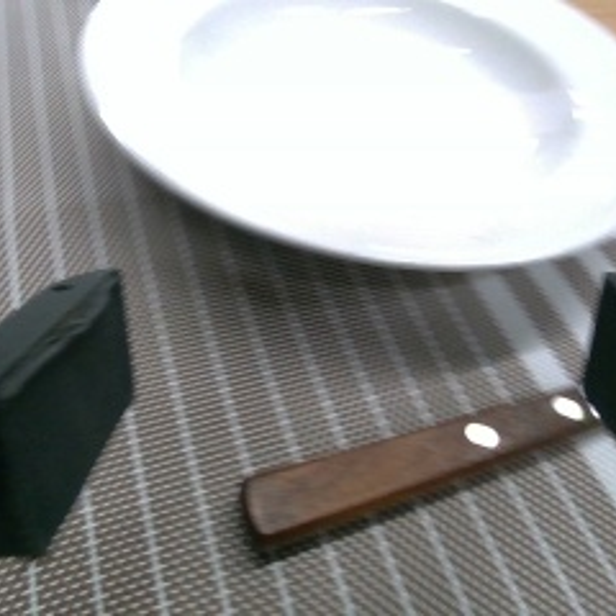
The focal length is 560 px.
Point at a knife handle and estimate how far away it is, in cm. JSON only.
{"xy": [414, 460], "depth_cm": 13.7}
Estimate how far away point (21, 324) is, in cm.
7.7
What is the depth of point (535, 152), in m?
0.21
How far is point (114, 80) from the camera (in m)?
0.17
